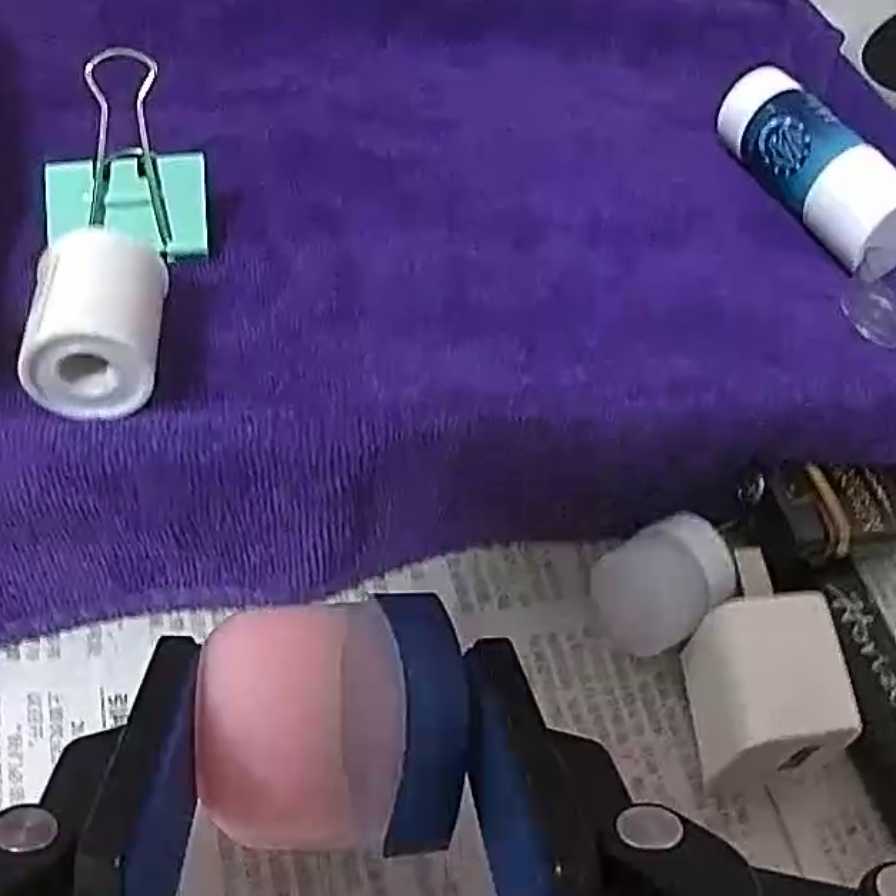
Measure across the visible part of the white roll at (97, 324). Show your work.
Physical size ~ 2.6 cm
Opposite edges: (31, 311), (157, 336)
Apparent size = sqrt((157 - 31)**2 + (336 - 311)**2) = 128 px
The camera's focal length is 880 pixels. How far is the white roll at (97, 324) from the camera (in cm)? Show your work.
Distance = focal length * physical size / apparent size = 880 * 2.6 / 128 = 17.9 cm
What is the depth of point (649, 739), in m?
0.153
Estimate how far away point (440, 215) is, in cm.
23.7
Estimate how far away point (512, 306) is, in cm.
21.7
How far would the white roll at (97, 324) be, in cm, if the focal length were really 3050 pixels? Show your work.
Distance = focal length * physical size / apparent size = 3050 * 2.6 / 128 = 62.0 cm
